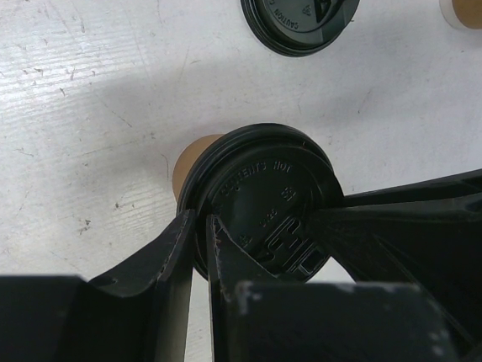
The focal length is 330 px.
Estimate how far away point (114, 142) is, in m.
0.228
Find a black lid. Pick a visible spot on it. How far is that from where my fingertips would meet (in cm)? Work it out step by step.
Where the fingertips would meet: pixel (199, 219), depth ≈ 14.9 cm
Black lid: pixel (298, 13), depth ≈ 22.8 cm
Ahead = object depth − fingertip depth = 22.8 − 14.9 = 7.9 cm
Right of the fingertips ≈ 6.6 cm
Down from the fingertips ≈ -13.3 cm
Straight-line distance = √(ahead² + right² + down²) = √(7.9² + 6.6² + (-13.3)²) = 16.8 cm
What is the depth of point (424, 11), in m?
0.275
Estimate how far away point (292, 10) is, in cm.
22.6
